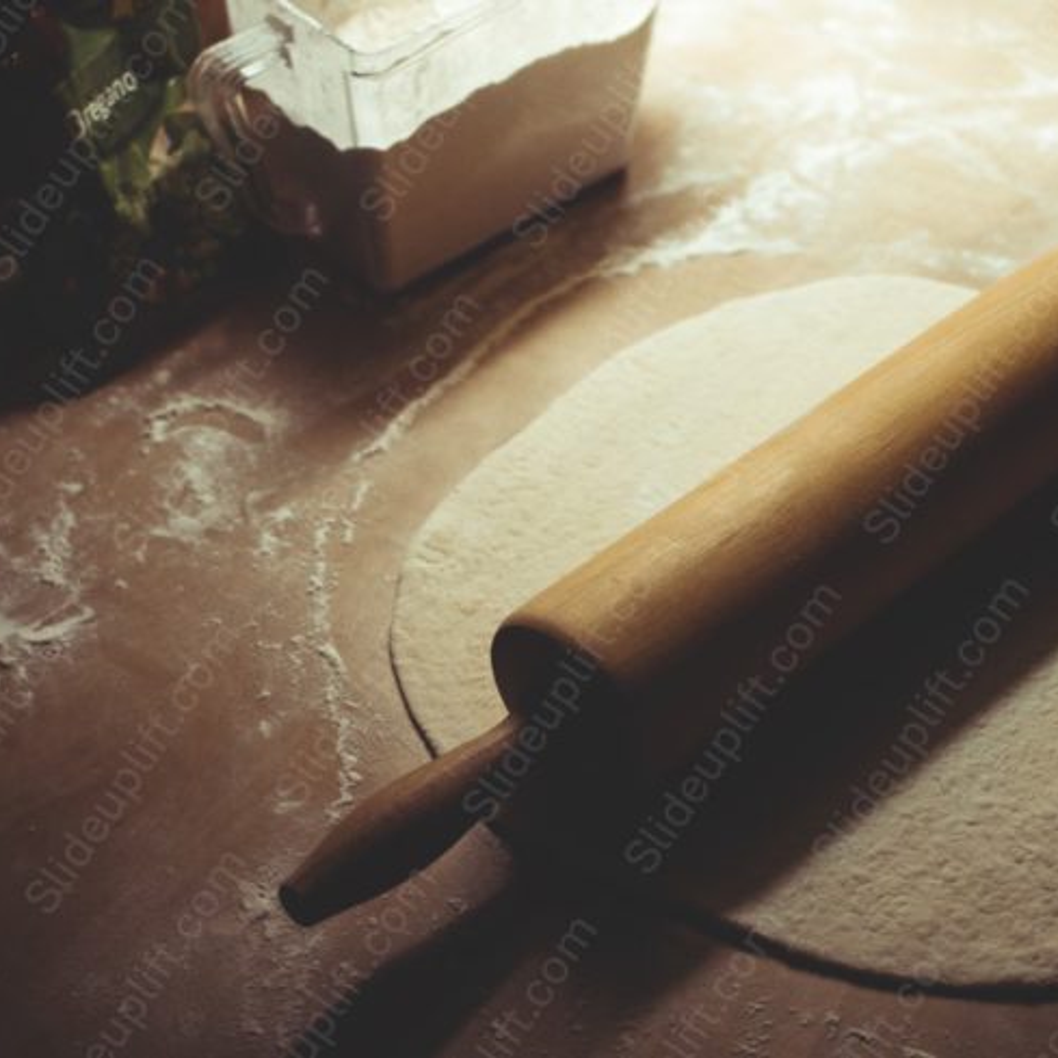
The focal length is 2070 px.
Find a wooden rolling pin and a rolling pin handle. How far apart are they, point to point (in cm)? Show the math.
Wooden rolling pin: at (801, 531), depth ≈ 68.3 cm
Rolling pin handle: at (394, 831), depth ≈ 62.7 cm
Difference in the image plane ≈ 15.8 cm
Depth difference = 68.3 − 62.7 = 5.6 cm
Straight-line distance = √(difference in the image plane² + depth difference²) = √(15.8² + 5.6²) = 16.8 cm
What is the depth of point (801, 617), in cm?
68.2
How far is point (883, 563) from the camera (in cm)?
70.1
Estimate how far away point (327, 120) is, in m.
0.820
